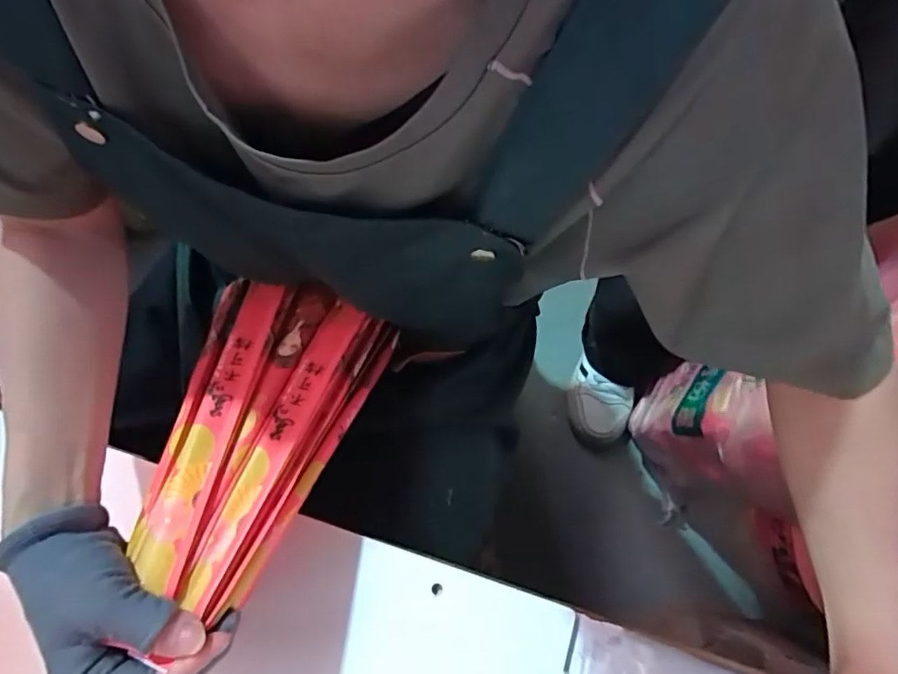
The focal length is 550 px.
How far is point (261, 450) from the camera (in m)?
0.353
